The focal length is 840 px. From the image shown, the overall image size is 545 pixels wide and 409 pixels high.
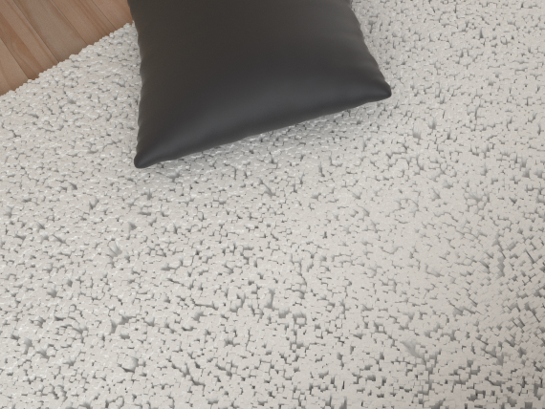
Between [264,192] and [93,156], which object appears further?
[93,156]

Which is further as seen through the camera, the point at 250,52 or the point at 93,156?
the point at 93,156

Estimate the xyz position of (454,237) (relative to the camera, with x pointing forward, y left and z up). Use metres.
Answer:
(1.71, -0.37, -0.07)

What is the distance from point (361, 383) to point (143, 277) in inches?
19.7

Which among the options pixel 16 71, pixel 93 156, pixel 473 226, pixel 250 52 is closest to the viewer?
pixel 473 226

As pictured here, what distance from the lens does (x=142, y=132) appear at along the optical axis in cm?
187

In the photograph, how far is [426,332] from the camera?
1.61m

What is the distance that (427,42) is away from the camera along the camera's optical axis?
1985 mm

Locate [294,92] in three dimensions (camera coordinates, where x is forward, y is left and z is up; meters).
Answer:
(1.80, -0.05, 0.24)

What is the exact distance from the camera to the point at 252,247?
1.78m

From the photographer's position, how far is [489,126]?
184 centimetres

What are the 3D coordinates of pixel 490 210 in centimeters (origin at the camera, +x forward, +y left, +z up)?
(173, -45, -1)

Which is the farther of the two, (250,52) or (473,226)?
(250,52)

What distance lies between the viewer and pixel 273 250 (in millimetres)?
1759

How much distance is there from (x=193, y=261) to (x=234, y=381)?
0.90ft

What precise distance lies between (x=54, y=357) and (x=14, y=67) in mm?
863

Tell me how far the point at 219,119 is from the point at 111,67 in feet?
1.45

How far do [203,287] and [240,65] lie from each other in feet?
1.56

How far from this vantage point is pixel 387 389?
157 cm

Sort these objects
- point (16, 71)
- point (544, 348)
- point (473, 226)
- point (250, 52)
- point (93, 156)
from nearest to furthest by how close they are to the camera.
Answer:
point (544, 348) < point (473, 226) < point (250, 52) < point (93, 156) < point (16, 71)

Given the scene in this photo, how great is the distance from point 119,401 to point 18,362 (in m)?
0.23

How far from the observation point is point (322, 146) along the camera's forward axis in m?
1.88

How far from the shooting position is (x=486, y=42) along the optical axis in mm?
1951
